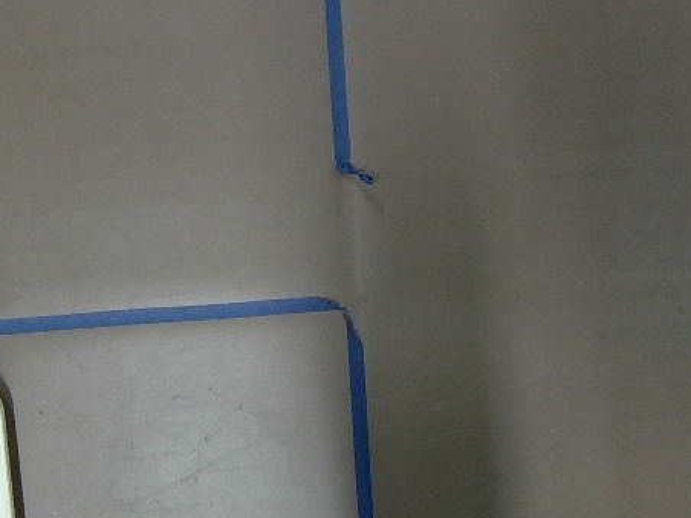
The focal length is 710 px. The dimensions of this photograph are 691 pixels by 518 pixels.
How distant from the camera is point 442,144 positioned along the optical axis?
457 millimetres

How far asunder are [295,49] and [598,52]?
191mm

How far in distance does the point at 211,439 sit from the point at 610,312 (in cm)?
27.2

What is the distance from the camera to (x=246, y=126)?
453 millimetres

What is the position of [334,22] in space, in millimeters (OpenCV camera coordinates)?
(-7, -149, 453)

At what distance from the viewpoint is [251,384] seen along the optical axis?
0.46m

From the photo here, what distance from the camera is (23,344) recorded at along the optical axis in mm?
451

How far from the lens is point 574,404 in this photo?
46.5 cm

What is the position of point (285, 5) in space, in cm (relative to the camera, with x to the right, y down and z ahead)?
(-3.8, -15.9, 45.2)

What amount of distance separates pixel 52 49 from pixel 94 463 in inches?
10.51

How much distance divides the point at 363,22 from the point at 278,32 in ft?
0.17

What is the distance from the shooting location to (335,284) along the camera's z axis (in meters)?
0.46

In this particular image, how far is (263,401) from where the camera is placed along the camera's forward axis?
0.46m

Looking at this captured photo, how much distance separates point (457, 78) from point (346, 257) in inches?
5.23

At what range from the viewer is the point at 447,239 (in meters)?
0.46

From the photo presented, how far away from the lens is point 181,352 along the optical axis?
17.91 inches

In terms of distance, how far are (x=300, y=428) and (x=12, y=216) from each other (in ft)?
0.76

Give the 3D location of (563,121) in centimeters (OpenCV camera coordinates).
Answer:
(13.8, -8.7, 46.0)
